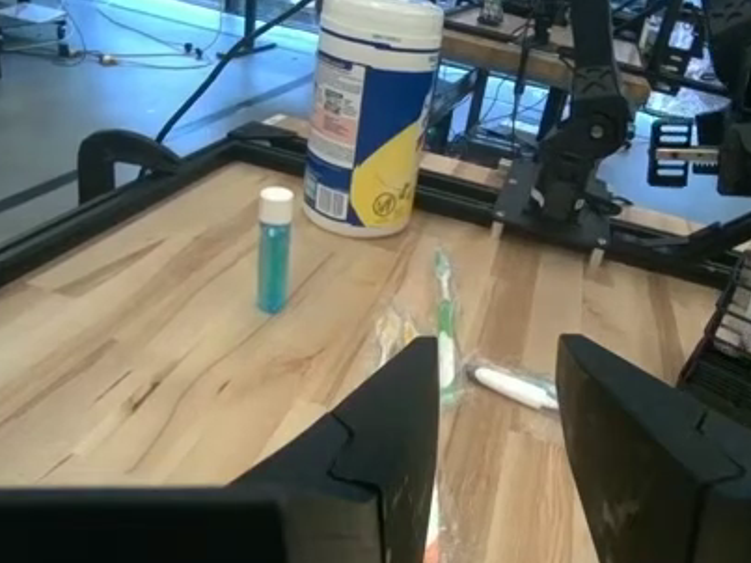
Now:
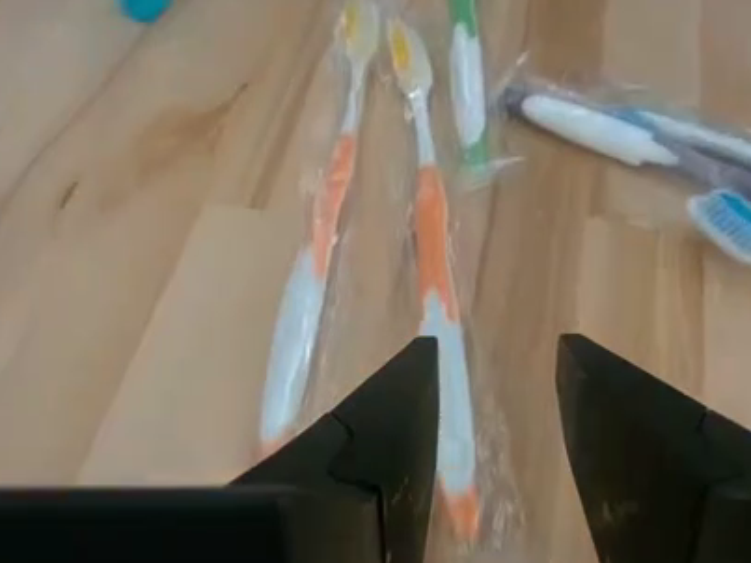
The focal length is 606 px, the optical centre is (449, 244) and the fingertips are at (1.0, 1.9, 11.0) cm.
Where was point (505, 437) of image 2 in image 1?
[456, 529]
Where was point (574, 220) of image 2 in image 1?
[502, 431]
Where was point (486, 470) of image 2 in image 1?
[444, 535]
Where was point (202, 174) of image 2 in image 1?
[295, 385]
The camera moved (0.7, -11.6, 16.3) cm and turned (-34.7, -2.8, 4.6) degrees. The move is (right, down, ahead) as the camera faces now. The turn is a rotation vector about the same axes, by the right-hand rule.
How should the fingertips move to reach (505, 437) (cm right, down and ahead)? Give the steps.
Match in image 1: (456, 529)
Lens distortion: small
With the camera's turn undone = (456, 529) rotated by (34.7, 2.8, -4.6) degrees = (491, 140)
Shift in y = 140 - 437 = -297 px
Pixels from centre = 140 - 244 = -104 px
Depth = (focal length * move down - pixels from centre * move ahead) / shift = (606 * (-11.6) - (-104) * 16.3) / (-297) = (-7029.6 - (-1695.2)) / (-297) = -5334.4 / (-297) = 18.0 cm
Right of the camera = (x - centre x) * depth / focal length = (505 - 449) * 18.0 / 606 = 1.7 cm
Down from the camera = (y - centre y) * depth / focal length = (437 - 244) * 18.0 / 606 = 5.7 cm
Offset = (right, down, depth) - fingertips = (1.7, 5.7, 18.0) - (1.0, 1.9, 11.0) = (0.7, 3.8, 7.0) cm
Between the fingers? no
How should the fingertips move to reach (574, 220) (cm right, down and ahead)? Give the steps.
Match in image 1: (502, 431)
Lens distortion: small
With the camera's turn undone = (502, 431) rotated by (34.7, 2.8, -4.6) degrees = (533, 46)
Shift in y = 46 - 220 = -174 px
Pixels from centre = 46 - 244 = -198 px
Depth = (focal length * move down - pixels from centre * move ahead) / shift = (606 * (-11.6) - (-198) * 16.3) / (-174) = (-7029.6 - (-3227.4)) / (-174) = -3802.2 / (-174) = 21.9 cm
Right of the camera = (x - centre x) * depth / focal length = (574 - 449) * 21.9 / 606 = 4.5 cm
Down from the camera = (y - centre y) * depth / focal length = (220 - 244) * 21.9 / 606 = -0.9 cm
Offset = (right, down, depth) - fingertips = (4.5, -0.9, 21.9) - (1.0, 1.9, 11.0) = (3.5, -2.8, 10.9) cm
Between the fingers? no
